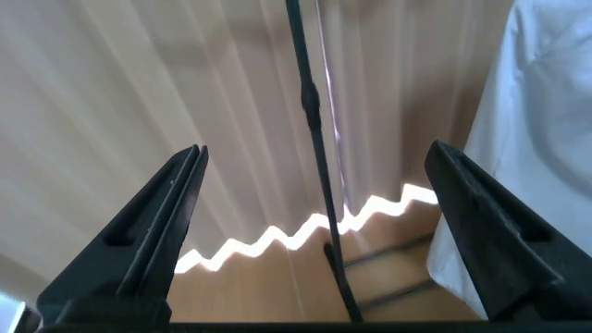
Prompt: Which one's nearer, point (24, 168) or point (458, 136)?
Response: Point (24, 168)

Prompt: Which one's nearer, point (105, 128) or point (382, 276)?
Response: Point (105, 128)

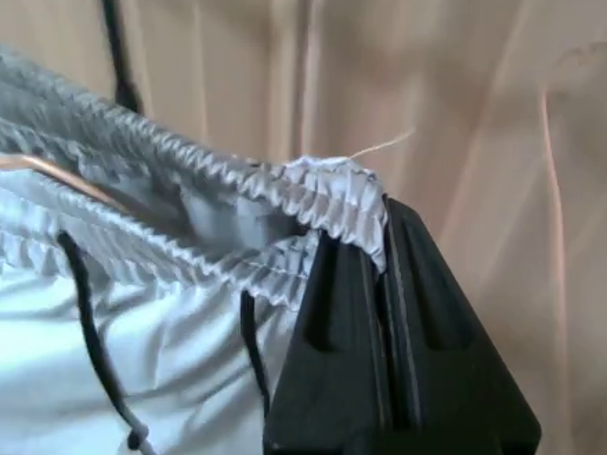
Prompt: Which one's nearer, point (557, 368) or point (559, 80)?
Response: Point (559, 80)

